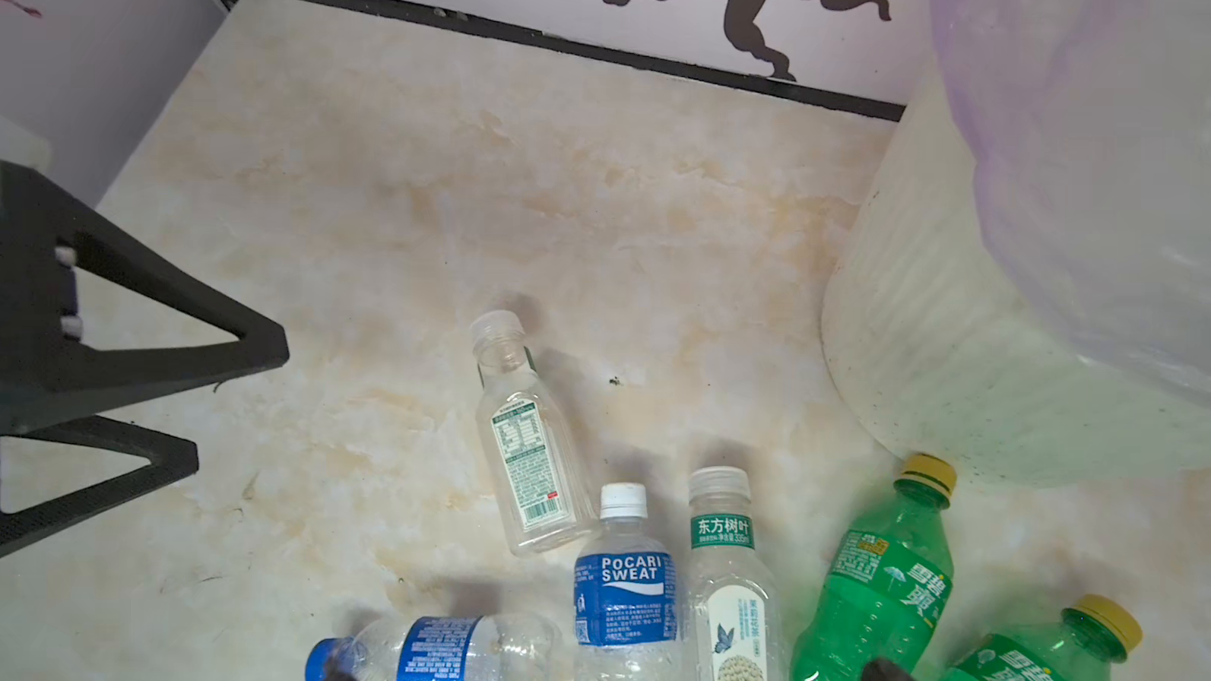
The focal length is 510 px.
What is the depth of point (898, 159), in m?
0.255
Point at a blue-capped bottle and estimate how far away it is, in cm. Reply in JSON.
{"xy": [445, 671], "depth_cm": 29.2}
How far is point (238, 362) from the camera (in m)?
0.176
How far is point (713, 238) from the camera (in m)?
0.431
